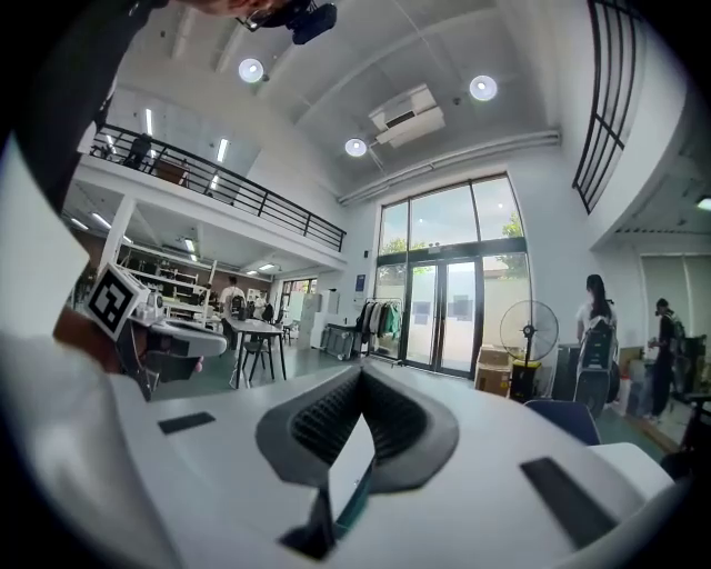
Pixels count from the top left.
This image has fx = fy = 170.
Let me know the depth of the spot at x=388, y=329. Approximately 3.47 metres.
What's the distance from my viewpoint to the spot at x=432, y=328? Approximately 3.47 metres.
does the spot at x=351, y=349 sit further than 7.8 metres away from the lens Nope.
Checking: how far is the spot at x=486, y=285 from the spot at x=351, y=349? Approximately 3.31 metres.
